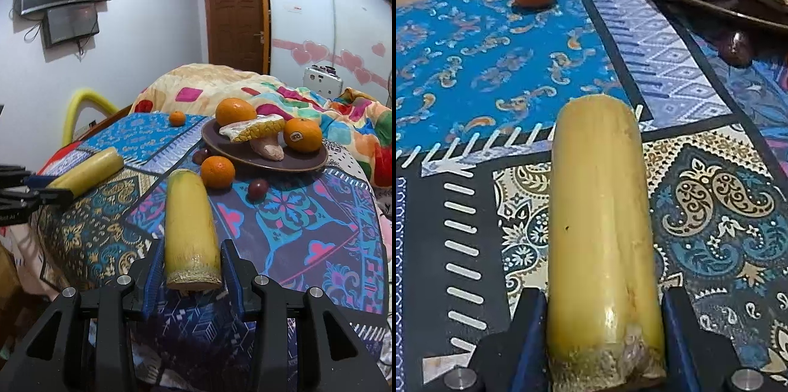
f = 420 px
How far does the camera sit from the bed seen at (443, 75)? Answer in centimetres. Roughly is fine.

Around 23 centimeters.

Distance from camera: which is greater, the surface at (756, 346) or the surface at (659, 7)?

The surface at (659, 7) is farther.

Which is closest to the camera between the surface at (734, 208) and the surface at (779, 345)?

The surface at (779, 345) is closest.

